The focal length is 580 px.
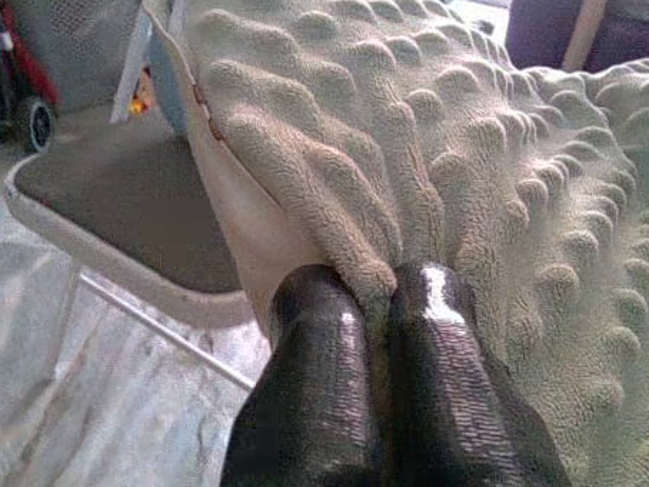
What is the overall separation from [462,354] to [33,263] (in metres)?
1.222

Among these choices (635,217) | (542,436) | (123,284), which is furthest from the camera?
(123,284)

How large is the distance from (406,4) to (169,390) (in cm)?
87.8

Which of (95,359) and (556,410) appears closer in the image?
(556,410)

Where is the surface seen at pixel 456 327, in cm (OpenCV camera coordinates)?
(1.7, 1.1, 7.5)

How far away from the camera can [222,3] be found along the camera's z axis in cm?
15.3

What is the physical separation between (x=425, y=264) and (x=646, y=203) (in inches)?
4.01

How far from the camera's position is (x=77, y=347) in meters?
0.994

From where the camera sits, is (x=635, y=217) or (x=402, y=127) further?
(x=635, y=217)

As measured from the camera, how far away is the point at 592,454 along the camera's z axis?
0.098 meters

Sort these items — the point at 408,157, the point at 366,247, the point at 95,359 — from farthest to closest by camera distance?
the point at 95,359, the point at 408,157, the point at 366,247

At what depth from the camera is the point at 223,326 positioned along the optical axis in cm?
56.5

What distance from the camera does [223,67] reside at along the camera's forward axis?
0.122m

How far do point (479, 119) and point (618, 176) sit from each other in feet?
0.174

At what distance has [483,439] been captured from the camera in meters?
0.059

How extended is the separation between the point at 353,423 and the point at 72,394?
98.2 cm

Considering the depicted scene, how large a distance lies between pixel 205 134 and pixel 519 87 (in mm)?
98

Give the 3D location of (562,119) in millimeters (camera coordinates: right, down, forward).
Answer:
(70, -37, 173)

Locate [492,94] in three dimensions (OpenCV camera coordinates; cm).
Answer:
(4.3, -3.8, 15.0)

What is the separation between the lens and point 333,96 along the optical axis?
0.128m

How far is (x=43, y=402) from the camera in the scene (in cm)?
91.3

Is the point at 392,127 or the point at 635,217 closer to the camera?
the point at 392,127

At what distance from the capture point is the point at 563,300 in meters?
0.119
